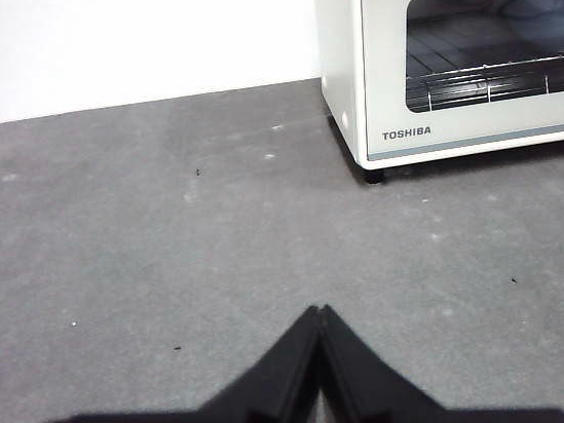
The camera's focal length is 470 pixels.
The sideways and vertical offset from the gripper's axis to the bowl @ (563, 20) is 190 millimetres to the right and 94 millimetres up.
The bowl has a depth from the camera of 366 millimetres.
